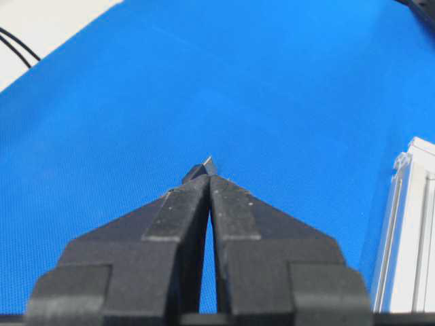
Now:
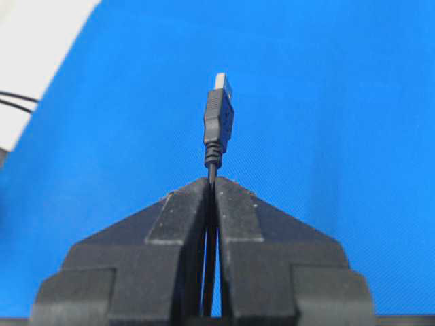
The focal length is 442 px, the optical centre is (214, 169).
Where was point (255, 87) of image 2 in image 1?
[232, 112]
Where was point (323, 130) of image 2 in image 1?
[278, 162]
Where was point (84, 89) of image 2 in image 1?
[87, 62]
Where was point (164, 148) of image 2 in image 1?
[141, 131]
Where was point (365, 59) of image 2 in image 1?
[327, 121]
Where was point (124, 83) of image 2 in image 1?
[123, 70]
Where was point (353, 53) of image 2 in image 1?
[319, 114]
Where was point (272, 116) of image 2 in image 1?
[240, 138]
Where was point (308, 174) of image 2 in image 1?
[256, 191]
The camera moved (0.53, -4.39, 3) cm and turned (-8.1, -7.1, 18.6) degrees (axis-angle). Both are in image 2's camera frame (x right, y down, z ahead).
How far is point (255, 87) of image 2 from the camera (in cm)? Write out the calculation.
Same point in image 1: (232, 112)
Lens distortion: small
Corrected for the turn = (232, 112) rotated by (8.1, 7.1, -18.6) degrees = (258, 35)
Shift in y = 35 − 87 = -52 px
Pixels from centre = 35 − 169 = -134 px
Depth = (focal length × move down − pixels from centre × move ahead) ÷ shift = (442 × (-4.39) − (-134) × 3) ÷ (-52) = (-1940.38 − (-402)) ÷ (-52) = -1538.38 ÷ (-52) = 29.6 cm
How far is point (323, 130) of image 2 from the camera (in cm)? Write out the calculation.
Same point in image 1: (278, 162)
Lens distortion: small
Corrected for the turn = (278, 162) rotated by (8.1, 7.1, -18.6) degrees = (320, 69)
Shift in y = 69 − 130 = -61 px
Pixels from centre = 69 − 169 = -100 px
Depth = (focal length × move down − pixels from centre × move ahead) ÷ shift = (442 × (-4.39) − (-100) × 3) ÷ (-61) = (-1940.38 − (-300)) ÷ (-61) = -1640.38 ÷ (-61) = 26.9 cm
